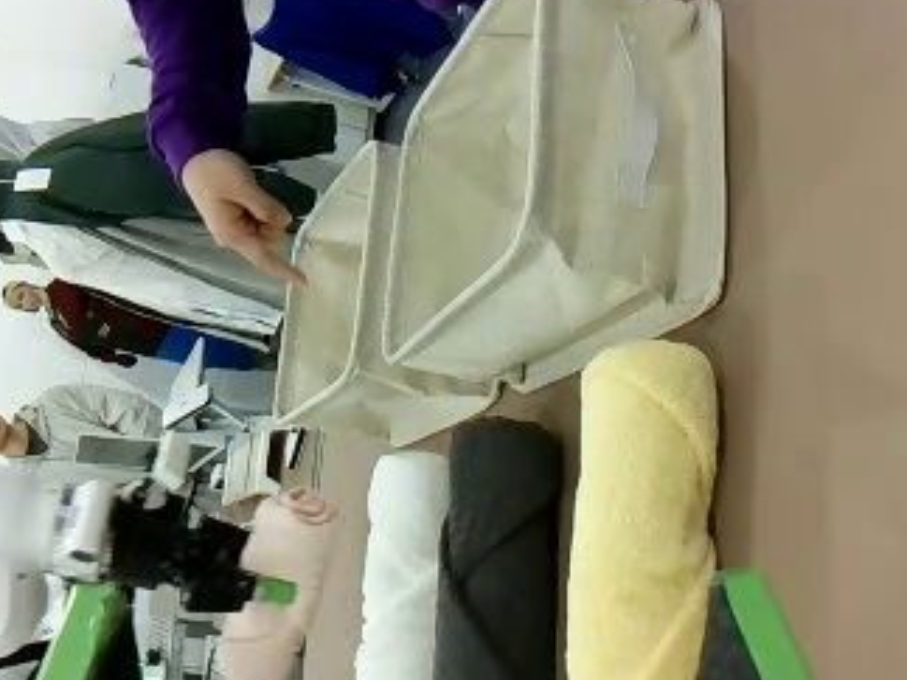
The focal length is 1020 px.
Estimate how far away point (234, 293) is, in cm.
230.9
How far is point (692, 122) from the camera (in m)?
0.609
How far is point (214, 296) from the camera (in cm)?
232.5
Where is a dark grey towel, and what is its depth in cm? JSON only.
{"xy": [506, 467], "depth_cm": 69.4}
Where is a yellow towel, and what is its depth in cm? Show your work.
Pixel: (644, 557)
Opposite edges: (571, 552), (715, 555)
Size in pixels = √((715 − 571)² + (555 − 552)²) = 144 px
Real size ≈ 7.8 cm
Depth = focal length × real size ÷ size in pixels = 1020 × 7.8 ÷ 144 = 55.2 cm
